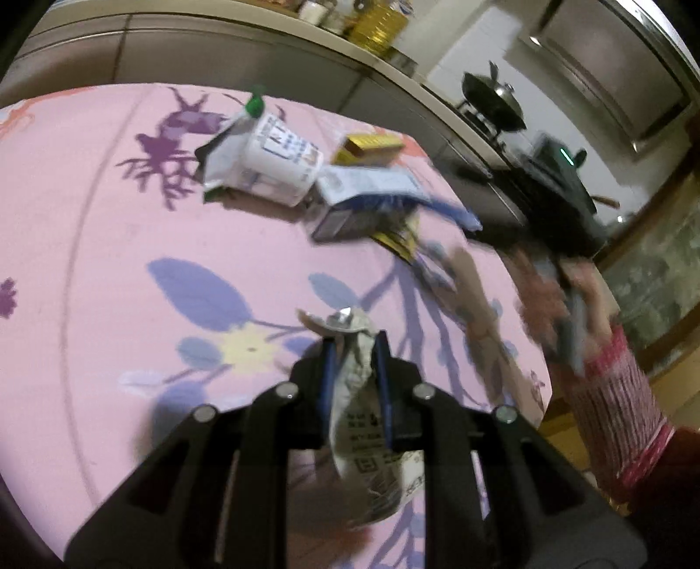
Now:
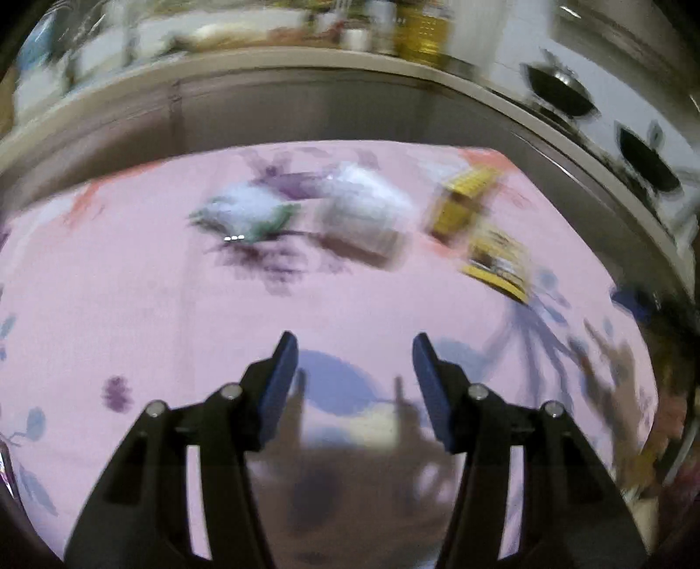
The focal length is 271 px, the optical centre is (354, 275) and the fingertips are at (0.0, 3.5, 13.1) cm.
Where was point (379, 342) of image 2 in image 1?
[259, 267]
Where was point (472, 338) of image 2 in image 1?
[354, 282]
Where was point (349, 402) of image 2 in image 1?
[221, 317]
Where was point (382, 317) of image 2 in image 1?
[266, 246]
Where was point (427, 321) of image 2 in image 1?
[312, 260]
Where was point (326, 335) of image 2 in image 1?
[208, 251]
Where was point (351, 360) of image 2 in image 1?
[229, 279]
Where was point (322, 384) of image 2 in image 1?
[194, 295]
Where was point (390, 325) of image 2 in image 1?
[273, 256]
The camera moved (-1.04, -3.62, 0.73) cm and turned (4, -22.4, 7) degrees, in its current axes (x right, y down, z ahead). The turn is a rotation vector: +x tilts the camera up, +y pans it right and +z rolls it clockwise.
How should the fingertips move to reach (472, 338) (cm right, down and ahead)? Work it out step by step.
Match in image 1: (354, 282)
Lens distortion: too large to triangulate
Estimated depth: about 19.4 cm
Right of the camera: about 9.3 cm
Down from the camera: about 4.9 cm
From the fingertips = (right, down, depth) - fingertips = (9.3, 4.9, 19.4) - (0.0, 3.5, 13.1) = (9.3, 1.4, 6.3) cm
If I closed now, would that point be between the fingertips? no
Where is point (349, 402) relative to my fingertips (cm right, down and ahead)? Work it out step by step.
Match in image 1: (221, 317)
Lens distortion: too large to triangulate
Estimated depth: about 15.2 cm
Right of the camera: about -0.3 cm
Down from the camera: about 7.7 cm
From the fingertips = (right, down, depth) - fingertips = (-0.3, 7.7, 15.2) - (0.0, 3.5, 13.1) = (-0.3, 4.2, 2.1) cm
If I closed now, would that point be between the fingertips? no
